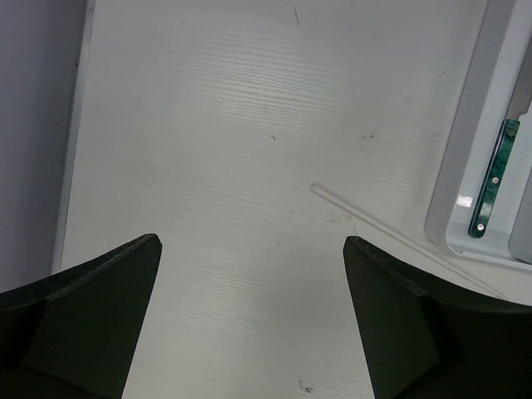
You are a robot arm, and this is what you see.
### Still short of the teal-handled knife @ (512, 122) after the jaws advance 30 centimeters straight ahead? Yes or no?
no

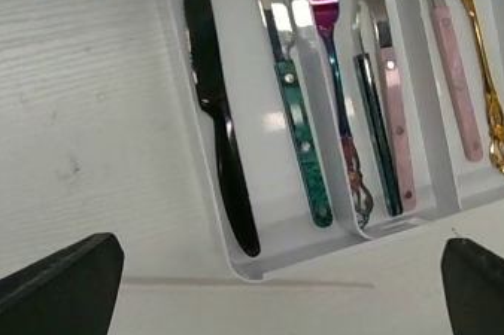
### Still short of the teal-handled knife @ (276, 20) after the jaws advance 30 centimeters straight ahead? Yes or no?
no

